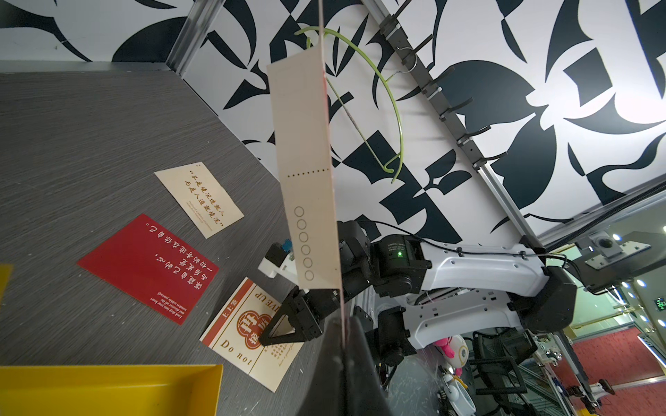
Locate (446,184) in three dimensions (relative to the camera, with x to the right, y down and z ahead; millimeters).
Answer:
(313, -42, 675)

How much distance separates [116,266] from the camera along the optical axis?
30.7cm

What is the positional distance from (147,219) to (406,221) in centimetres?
64.4

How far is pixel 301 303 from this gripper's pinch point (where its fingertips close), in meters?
0.277

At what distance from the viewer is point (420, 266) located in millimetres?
343

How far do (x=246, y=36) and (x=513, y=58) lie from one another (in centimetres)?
63.4

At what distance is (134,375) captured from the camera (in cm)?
24.4

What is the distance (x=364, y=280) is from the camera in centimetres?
35.3

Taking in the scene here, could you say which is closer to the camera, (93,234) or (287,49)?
(93,234)

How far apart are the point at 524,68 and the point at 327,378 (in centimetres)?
69.8

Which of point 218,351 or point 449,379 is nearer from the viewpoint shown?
point 218,351

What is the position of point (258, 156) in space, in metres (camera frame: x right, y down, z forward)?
(-0.252, -0.128, 0.730)

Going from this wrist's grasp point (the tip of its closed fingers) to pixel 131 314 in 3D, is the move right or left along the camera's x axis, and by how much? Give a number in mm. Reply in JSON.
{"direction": "left", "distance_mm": 263}

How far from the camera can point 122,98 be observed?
0.442 meters

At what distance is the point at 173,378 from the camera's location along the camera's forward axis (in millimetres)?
273

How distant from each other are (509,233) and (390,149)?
439 mm

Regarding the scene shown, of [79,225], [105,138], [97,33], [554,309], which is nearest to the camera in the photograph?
[79,225]

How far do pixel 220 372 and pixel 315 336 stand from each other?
12.7 centimetres

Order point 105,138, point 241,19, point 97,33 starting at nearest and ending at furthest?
1. point 105,138
2. point 97,33
3. point 241,19

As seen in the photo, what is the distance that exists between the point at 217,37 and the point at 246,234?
0.490m

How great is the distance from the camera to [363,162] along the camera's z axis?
0.684m

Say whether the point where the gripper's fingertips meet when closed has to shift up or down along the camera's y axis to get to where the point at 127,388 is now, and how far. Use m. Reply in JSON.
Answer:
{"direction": "down", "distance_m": 0.143}

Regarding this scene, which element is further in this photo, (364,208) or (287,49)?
(364,208)

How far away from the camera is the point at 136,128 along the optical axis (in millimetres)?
433

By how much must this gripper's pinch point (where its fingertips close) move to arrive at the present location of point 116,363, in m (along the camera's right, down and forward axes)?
(-0.252, 0.123, 0.168)

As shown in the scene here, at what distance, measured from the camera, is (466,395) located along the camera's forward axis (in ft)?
2.329

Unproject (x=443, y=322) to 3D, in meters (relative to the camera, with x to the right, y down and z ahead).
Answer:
(0.196, 0.214, 0.435)
